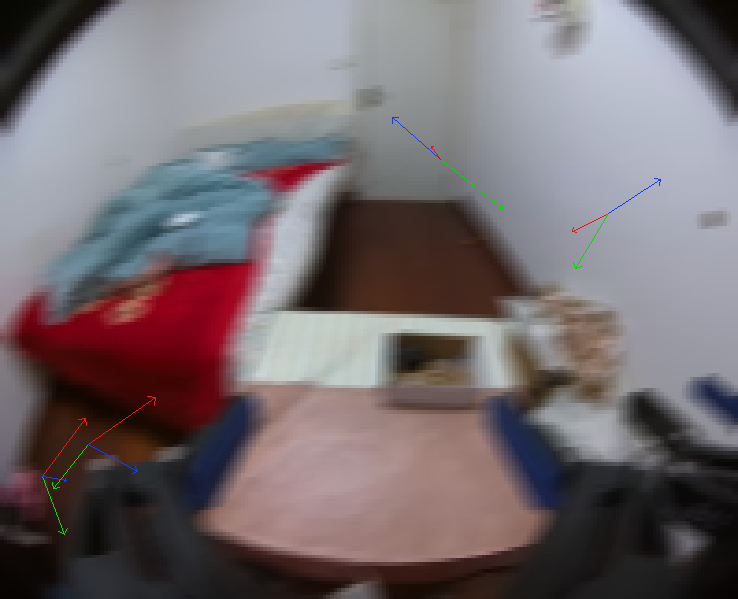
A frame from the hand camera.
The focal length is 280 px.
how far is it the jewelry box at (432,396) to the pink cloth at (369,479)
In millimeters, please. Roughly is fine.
183 mm or so.
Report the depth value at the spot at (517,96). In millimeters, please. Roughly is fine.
I'd estimate 1123 mm.
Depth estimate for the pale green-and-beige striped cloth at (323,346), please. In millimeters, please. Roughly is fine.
Looks like 614 mm.
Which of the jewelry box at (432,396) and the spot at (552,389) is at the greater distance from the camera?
The farther one is the spot at (552,389).
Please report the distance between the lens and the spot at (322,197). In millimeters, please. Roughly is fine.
Maybe 1317 mm.
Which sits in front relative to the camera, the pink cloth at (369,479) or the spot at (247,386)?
Looks like the pink cloth at (369,479).
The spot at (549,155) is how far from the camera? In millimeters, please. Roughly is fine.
1009 mm from the camera.
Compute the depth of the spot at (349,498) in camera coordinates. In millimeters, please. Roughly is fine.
Close to 378 mm.
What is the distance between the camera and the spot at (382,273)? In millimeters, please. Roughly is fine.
Somewhere near 1607 mm.
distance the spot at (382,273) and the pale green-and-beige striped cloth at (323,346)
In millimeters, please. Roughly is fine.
The distance is about 1051 mm.
